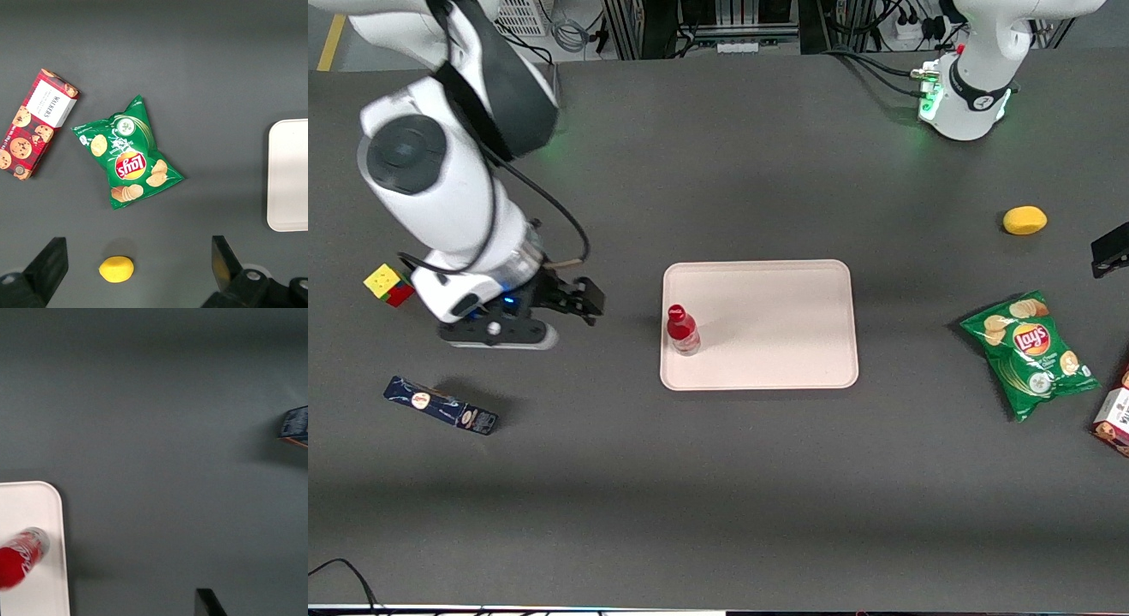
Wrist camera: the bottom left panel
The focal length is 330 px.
Which side would I find the coke bottle at column 12, row 562 on relative to my fingers, left or right?

Left

How far must the jaws travel forward to reach the level of the coke bottle at column 12, row 562? Use inches. No need to be exact.

Around 8 in

